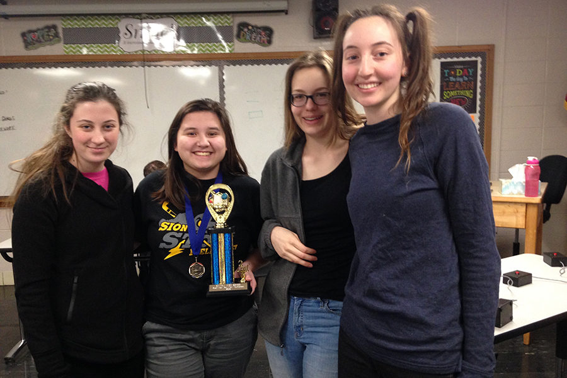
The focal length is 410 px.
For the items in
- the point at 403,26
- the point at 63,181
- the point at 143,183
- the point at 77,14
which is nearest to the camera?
the point at 403,26

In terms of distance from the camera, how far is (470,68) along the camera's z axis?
442 centimetres

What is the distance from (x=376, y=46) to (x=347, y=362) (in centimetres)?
87

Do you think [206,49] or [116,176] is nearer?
[116,176]

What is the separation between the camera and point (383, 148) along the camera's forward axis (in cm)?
108

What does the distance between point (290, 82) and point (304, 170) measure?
31 centimetres

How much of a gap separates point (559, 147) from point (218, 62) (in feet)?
12.8

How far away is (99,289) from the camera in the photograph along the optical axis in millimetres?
1336

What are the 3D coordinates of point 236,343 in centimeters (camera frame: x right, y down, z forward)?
(-17, 56, 147)

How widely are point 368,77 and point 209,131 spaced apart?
0.67 metres

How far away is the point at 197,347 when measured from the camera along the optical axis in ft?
4.68

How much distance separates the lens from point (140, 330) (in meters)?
1.44

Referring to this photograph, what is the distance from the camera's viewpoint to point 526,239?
3113 millimetres

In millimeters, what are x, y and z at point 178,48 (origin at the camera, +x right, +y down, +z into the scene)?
(-1120, -1503, 4328)

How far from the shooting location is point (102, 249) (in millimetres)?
1345

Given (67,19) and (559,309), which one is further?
(67,19)

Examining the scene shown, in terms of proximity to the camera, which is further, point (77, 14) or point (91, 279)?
point (77, 14)

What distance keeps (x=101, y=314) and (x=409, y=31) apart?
1.29m

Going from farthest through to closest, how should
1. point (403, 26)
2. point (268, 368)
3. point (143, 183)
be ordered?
point (268, 368)
point (143, 183)
point (403, 26)

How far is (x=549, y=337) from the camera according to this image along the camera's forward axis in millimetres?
3111

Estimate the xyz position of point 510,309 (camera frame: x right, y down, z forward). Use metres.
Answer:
(0.88, 0.46, 1.56)

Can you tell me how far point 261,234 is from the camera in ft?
4.86

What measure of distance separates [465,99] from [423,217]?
4.01 m
